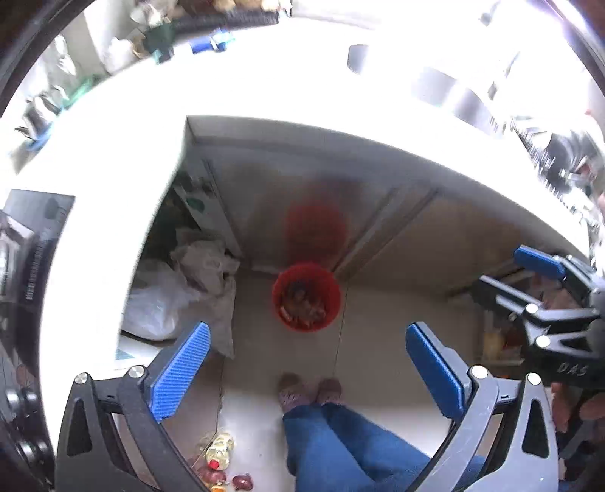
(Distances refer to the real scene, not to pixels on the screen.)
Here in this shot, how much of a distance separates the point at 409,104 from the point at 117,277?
1.266 feet

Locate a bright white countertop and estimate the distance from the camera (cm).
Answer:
[264, 75], 23.2 cm

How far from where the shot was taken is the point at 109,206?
14.9 centimetres

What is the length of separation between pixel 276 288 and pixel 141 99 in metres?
0.587

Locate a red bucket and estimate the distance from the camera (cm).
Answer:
(307, 295), 79.4 cm

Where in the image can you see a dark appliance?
[27, 242]

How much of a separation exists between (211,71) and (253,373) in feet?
2.783

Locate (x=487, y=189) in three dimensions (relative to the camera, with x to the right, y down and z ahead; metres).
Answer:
(0.258, -0.089, 0.242)

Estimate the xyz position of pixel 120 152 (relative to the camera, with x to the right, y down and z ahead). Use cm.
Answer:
(-19.9, -10.8, 17.1)

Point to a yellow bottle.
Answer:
(219, 450)

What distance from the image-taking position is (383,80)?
1.533ft

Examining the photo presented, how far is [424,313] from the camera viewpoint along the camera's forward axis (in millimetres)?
879

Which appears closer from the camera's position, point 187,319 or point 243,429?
point 187,319

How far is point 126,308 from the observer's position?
340 mm

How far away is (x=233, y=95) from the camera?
0.210 metres

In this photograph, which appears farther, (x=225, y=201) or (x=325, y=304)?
(x=325, y=304)

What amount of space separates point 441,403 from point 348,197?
327 mm

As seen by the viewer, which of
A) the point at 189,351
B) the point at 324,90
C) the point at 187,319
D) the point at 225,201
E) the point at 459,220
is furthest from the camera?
the point at 187,319

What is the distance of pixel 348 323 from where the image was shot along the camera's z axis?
0.834 metres

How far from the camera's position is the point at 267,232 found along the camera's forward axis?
0.545 m

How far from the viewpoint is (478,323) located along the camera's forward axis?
88.0cm
